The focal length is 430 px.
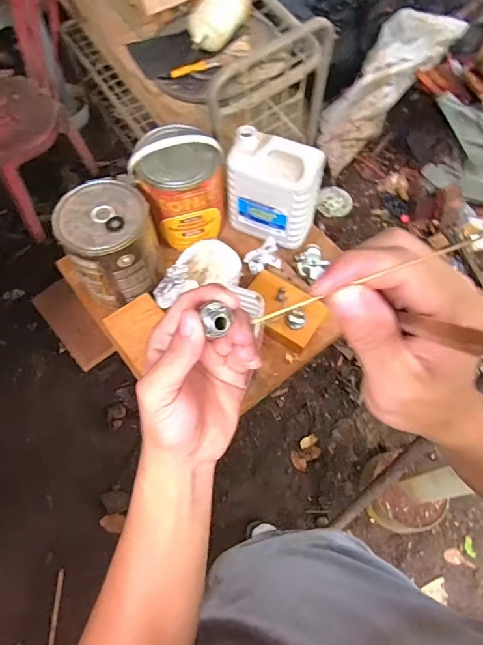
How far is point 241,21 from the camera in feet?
3.304

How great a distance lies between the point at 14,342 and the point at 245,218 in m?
1.282

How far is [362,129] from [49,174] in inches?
57.52

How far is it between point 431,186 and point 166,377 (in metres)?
2.136

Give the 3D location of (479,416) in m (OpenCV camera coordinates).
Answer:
(0.138, 0.055, 0.249)

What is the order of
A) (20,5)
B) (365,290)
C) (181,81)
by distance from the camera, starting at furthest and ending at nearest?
(20,5)
(181,81)
(365,290)

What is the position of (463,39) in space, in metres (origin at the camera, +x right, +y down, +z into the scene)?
(0.997, -1.268, 1.919)

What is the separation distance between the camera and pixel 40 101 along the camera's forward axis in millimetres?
1922

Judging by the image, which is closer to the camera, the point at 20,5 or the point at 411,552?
the point at 411,552

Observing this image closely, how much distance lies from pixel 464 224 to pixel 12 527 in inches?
84.97

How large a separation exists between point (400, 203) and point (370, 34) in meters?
0.812

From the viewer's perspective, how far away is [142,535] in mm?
293

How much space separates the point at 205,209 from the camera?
2.816 feet

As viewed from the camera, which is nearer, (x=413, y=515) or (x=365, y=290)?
(x=365, y=290)

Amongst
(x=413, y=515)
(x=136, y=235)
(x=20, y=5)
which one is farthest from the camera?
(x=20, y=5)

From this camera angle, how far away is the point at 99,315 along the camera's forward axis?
0.940 metres

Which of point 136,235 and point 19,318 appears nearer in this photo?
point 136,235

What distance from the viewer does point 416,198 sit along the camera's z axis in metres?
2.034

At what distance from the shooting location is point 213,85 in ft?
2.977

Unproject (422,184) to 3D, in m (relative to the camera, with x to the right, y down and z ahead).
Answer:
(0.864, -0.662, 2.049)

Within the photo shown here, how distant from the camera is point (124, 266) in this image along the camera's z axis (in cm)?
77.1

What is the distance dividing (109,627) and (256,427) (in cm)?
130.4

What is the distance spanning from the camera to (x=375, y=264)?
189 mm
